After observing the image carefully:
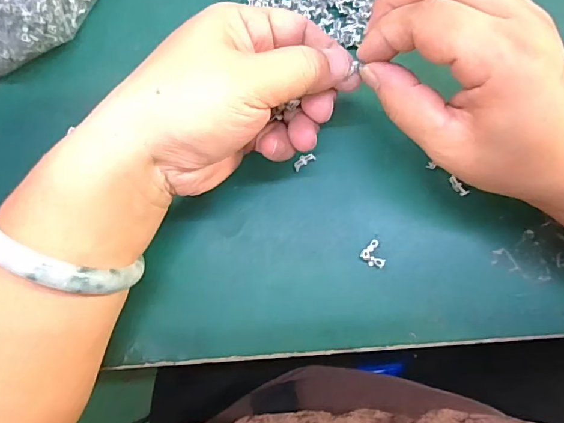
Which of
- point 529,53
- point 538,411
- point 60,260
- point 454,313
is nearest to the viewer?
point 529,53

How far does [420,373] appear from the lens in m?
0.534

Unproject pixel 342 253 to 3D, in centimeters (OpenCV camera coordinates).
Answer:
(3.3, 2.2, 24.3)

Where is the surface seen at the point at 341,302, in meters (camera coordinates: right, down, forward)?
(0.032, 0.047, 0.238)

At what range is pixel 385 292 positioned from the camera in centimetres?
23.8

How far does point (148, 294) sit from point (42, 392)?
2.53 inches

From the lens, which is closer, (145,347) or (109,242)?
(109,242)

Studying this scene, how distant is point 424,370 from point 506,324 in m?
0.326

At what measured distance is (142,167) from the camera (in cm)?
17.9

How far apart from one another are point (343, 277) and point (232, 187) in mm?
78

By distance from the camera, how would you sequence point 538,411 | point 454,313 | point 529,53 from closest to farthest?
point 529,53 < point 454,313 < point 538,411

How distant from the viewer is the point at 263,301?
0.791 feet

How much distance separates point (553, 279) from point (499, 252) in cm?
3.1

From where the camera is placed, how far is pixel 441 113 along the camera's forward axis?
0.185m

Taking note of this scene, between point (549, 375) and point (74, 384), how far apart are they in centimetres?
45.2

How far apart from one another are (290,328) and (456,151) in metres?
0.123

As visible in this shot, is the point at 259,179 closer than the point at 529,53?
No

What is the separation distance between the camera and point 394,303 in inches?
9.30

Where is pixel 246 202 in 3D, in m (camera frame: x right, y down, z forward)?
(-0.019, -0.006, 0.249)

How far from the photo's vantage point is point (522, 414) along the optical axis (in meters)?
0.470

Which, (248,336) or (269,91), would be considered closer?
(269,91)

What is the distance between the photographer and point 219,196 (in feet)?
0.813

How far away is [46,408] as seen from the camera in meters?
0.194
